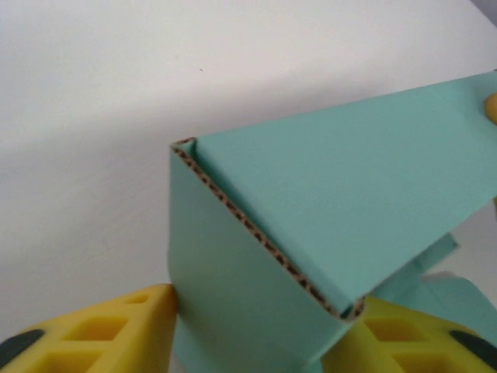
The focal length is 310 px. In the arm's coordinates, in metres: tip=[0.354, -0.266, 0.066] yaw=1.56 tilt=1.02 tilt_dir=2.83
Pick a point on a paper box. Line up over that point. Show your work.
Paper box: pixel (333, 210)
Going straight down, the gripper lands at: (251, 299)
Gap right in the image ≈ -0.005 m (as if seen from straight overhead; perspective puts the point's pixel right of the landing spot)
Gap up in the image ≈ 0.010 m
Image right, in the arm's axes = (cos(yaw), sin(yaw)) = (cos(1.56), sin(1.56)) = (0.011, 1.000)
Image up, in the arm's axes = (-sin(yaw), cos(yaw)) = (-1.000, 0.011)
Move = gap right × image right + gap up × image up = -0.005 × (0.011, 1.000) + 0.010 × (-1.000, 0.011) = (-0.010, -0.005) m
Goal = tip + move = (0.354, -0.266) + (-0.010, -0.005) = (0.344, -0.271) m
Distance to move = √((-0.010)² + (-0.005)²) = 0.011 m
Already lined up (within 0.02 m)? 0.011 < 0.02, so yes
